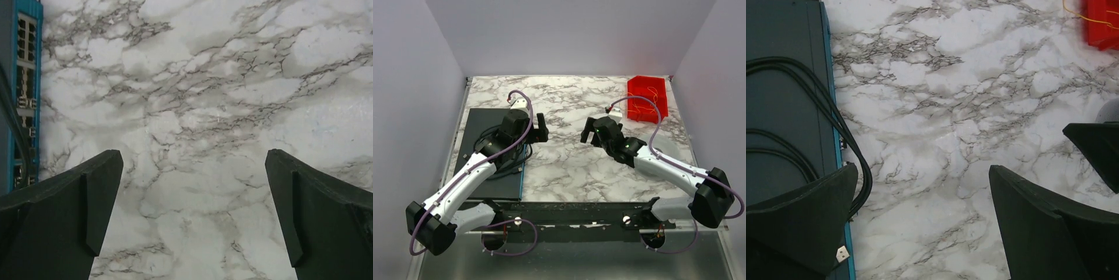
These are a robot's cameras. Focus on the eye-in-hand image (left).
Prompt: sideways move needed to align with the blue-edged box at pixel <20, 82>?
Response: 24.0 centimetres to the left

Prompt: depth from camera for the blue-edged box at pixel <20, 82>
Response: around 34.6 centimetres

